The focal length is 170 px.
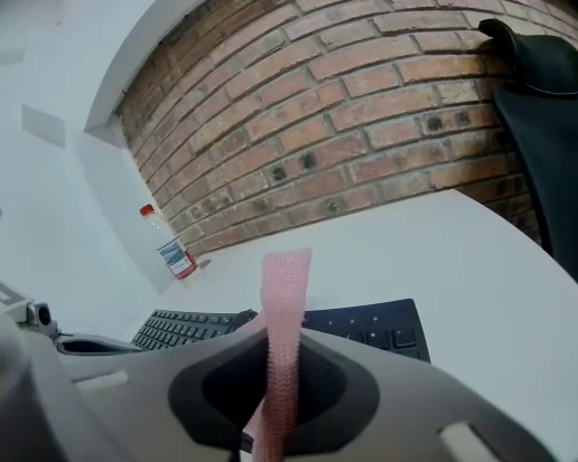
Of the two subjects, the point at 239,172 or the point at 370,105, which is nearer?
the point at 370,105

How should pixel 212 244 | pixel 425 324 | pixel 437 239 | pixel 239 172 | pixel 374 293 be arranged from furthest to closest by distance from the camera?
pixel 212 244, pixel 239 172, pixel 437 239, pixel 374 293, pixel 425 324

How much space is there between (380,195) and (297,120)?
250 millimetres

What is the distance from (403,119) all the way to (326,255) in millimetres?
326

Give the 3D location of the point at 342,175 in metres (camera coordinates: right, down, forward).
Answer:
(0.120, -0.128, 0.372)

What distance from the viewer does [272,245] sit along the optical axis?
417 millimetres

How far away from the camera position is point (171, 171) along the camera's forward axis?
48.7 centimetres

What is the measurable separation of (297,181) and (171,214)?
49.6 cm

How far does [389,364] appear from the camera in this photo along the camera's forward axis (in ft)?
0.17

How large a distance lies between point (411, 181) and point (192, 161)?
582 mm

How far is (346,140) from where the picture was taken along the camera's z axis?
337 mm

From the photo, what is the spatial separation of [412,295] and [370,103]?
0.36 metres

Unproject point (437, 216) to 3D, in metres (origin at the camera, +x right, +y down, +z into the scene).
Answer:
(0.258, -0.030, 0.244)

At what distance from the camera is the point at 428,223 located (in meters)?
0.24

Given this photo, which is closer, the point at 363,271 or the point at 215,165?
the point at 363,271

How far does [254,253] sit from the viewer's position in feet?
1.37

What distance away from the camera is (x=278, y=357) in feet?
0.24

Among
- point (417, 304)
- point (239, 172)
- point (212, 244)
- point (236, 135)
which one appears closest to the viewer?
point (417, 304)

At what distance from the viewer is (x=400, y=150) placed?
31.3 centimetres

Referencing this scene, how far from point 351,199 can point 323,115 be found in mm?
197

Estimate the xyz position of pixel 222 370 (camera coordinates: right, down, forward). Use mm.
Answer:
(-26, 54, 50)

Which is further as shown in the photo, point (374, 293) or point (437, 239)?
point (437, 239)

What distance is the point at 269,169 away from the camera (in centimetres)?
41.0
